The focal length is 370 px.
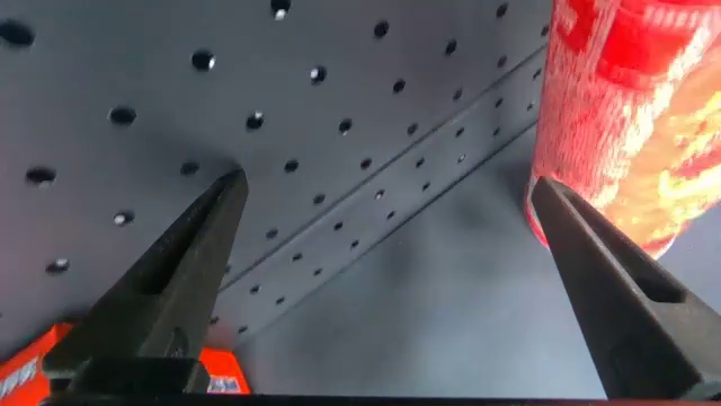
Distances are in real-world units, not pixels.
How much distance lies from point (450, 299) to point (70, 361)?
0.508 ft

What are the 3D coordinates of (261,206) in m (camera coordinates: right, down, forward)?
(-0.037, 0.000, 0.137)

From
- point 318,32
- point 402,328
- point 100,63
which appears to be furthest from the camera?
point 402,328

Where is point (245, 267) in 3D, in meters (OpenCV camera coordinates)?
(-0.049, 0.026, 0.157)

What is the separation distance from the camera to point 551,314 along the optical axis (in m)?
0.17

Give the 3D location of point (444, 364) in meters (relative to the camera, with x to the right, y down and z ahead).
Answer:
(0.039, 0.074, 0.172)

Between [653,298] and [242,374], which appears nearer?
[653,298]

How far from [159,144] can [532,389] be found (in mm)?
173

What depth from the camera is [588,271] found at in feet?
0.32

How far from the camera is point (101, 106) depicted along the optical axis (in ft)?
0.28

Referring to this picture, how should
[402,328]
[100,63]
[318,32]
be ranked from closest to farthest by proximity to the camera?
[100,63] → [318,32] → [402,328]

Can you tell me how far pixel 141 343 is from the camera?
0.226 feet

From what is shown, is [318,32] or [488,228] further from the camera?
[488,228]

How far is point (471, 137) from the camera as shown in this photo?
185mm

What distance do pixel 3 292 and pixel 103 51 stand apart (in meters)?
0.08

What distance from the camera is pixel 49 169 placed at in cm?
8.8

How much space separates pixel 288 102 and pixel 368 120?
35 millimetres

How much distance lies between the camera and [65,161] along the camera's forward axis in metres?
0.09

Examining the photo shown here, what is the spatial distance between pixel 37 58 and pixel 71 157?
25 millimetres

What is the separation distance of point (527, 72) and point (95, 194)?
0.18 metres

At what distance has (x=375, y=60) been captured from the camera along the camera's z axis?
0.12 metres

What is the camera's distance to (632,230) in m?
0.15

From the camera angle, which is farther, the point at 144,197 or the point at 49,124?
the point at 144,197
